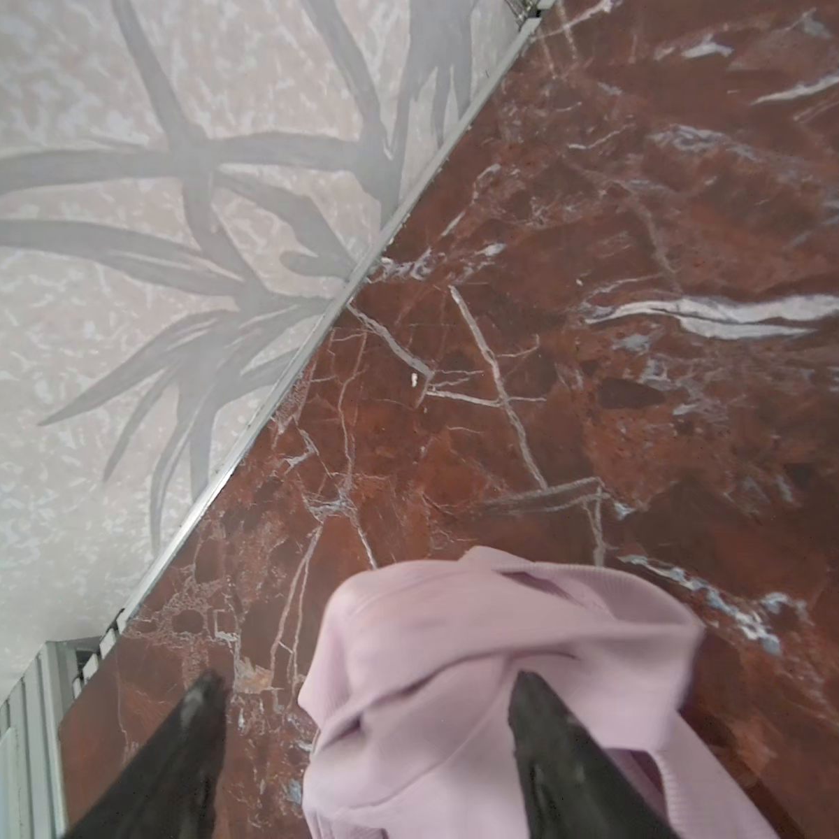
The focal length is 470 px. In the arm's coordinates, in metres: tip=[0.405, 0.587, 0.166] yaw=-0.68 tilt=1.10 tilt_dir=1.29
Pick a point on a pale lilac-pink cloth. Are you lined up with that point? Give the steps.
Pale lilac-pink cloth: at (614, 656)
Going straight down, the gripper lands at: (568, 690)
Gap right in the picture ~ 0.027 m
Gap up in the picture ~ 0.010 m
Picture right, in the arm's axes = (cos(yaw), sin(yaw)) = (cos(-0.68), sin(-0.68)) = (0.778, -0.629)
Picture up, in the arm's axes = (-sin(yaw), cos(yaw)) = (0.629, 0.778)
Move = gap right * picture right + gap up * picture up = 0.027 * (0.778, -0.629) + 0.010 * (0.629, 0.778) = (0.027, -0.009) m
New position = tip + move = (0.405, 0.587) + (0.027, -0.009) = (0.432, 0.578) m
Length of the move = sqrt(0.027**2 + (-0.009)**2) = 0.028 m
Lined up (within 0.02 m)? 0.028 >= 0.02, so no
